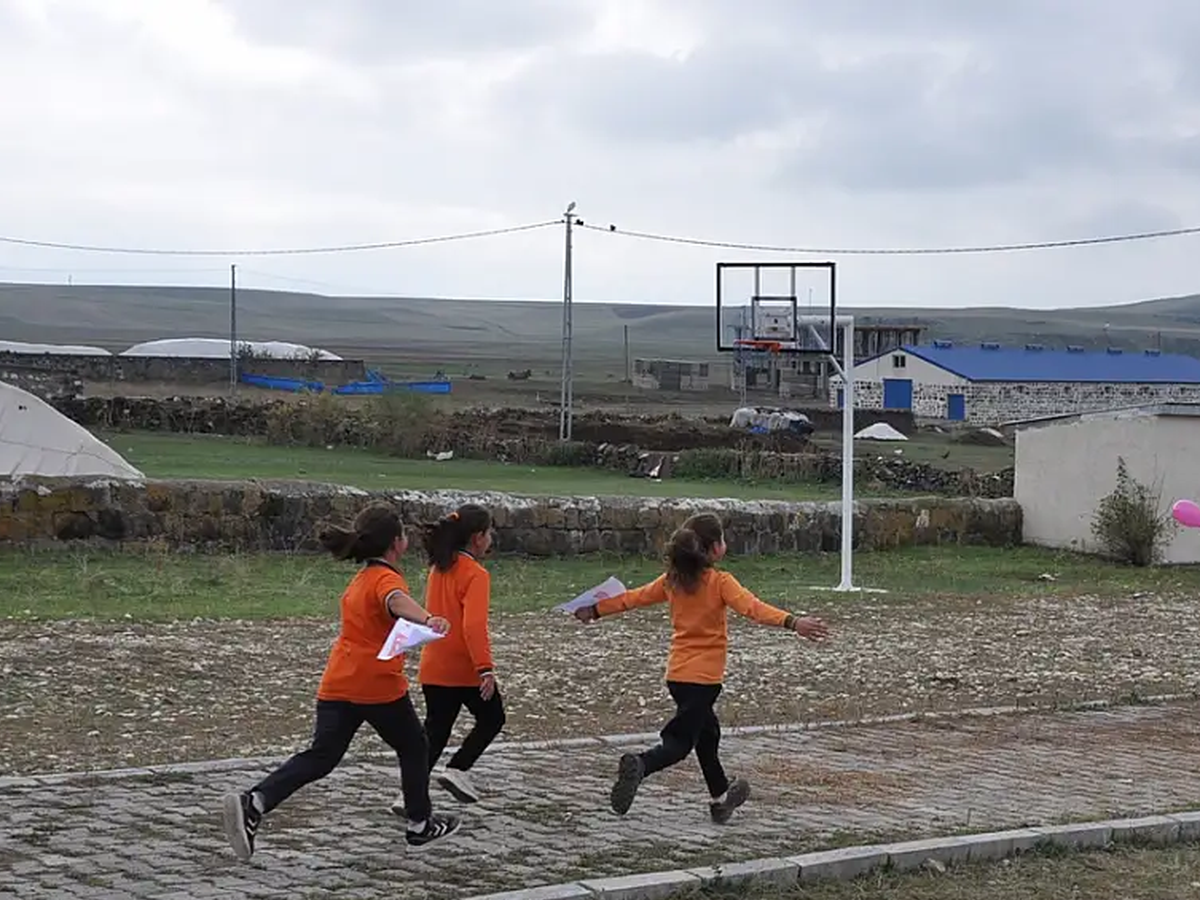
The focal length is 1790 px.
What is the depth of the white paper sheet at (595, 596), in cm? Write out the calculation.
Opposite edges: (556, 608), (623, 583)
Real size ≈ 32.4 cm
Apparent size = √((623 - 556)² + (608 - 583)²) = 72 px
Depth = focal length · real size / apparent size = 1790 · 32.4 / 72 = 805.5 cm
